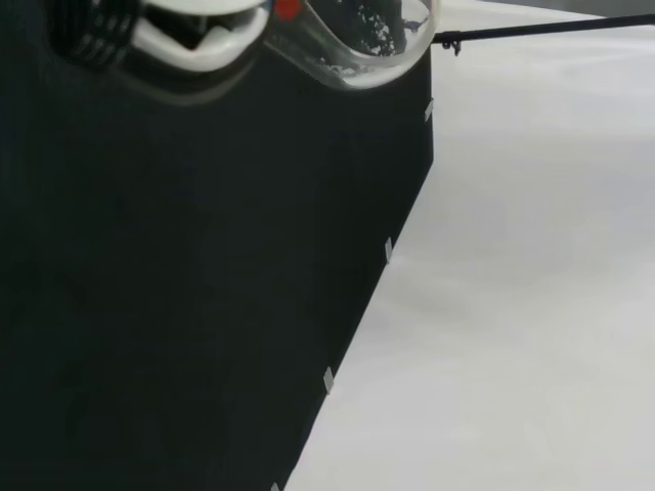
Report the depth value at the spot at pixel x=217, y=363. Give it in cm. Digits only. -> 57.7
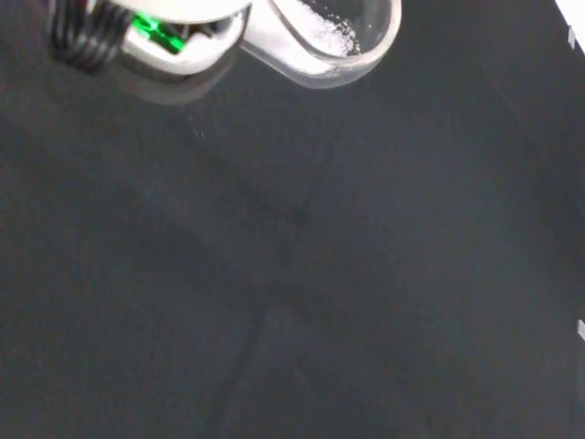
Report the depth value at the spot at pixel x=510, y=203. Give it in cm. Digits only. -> 65.8
